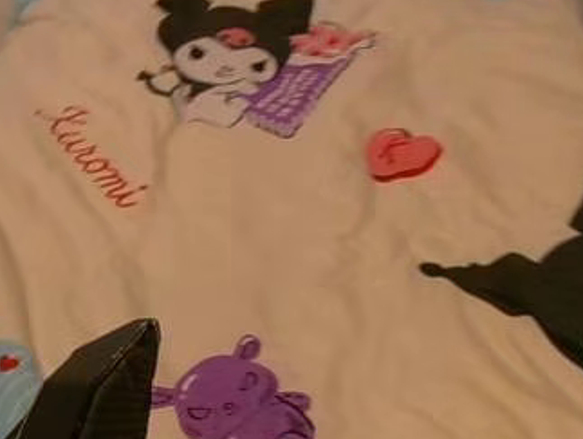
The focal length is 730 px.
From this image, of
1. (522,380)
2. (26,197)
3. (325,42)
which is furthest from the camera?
(325,42)

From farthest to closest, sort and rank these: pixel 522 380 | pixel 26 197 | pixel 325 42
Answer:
pixel 325 42, pixel 26 197, pixel 522 380

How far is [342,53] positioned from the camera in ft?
2.677

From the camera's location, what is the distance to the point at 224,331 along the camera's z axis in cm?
56.2

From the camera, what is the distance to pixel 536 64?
2.516 ft

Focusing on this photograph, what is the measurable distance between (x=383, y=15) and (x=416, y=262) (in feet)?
1.199

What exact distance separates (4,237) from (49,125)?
156mm

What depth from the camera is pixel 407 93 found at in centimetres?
76.1

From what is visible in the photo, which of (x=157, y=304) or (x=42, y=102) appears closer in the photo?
(x=157, y=304)

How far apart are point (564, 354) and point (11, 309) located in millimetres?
401

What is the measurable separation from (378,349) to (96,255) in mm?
244

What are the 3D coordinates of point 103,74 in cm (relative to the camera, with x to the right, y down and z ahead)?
(-19.6, -15.0, 79.0)

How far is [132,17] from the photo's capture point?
2.817 ft

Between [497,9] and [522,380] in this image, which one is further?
[497,9]

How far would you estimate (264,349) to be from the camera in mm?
547

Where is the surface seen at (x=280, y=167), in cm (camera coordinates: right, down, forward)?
(-1.0, -4.8, 70.3)

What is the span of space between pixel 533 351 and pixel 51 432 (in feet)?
1.613

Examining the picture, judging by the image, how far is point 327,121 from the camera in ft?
2.438

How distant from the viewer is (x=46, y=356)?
0.530 meters

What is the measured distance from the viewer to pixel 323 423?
0.498 meters

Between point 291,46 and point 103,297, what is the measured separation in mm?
386

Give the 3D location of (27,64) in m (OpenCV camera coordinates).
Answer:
(-0.278, -0.163, 0.800)

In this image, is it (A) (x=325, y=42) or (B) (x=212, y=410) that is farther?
(A) (x=325, y=42)
